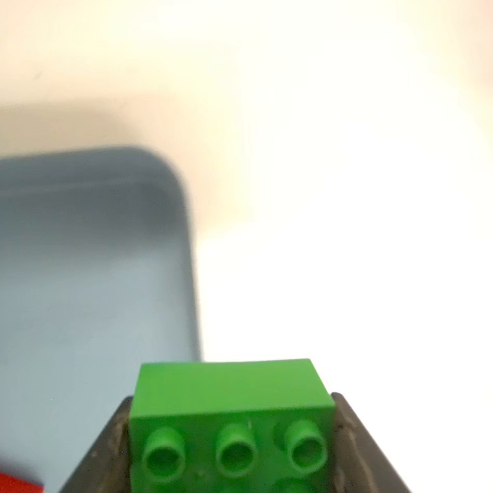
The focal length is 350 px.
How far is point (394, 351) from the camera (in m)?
0.202
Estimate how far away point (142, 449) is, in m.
0.073
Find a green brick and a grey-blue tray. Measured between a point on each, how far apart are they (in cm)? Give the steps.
Green brick: at (228, 424), depth ≈ 7.5 cm
Grey-blue tray: at (31, 258), depth ≈ 18.9 cm
Difference across the image ≈ 11.1 cm
Depth difference = 18.9 - 7.5 = 11.4 cm
Total distance = sqrt(difference across the image^2 + depth difference^2) = sqrt(11.1^2 + 11.4^2) = 15.9 cm
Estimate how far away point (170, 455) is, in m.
0.073
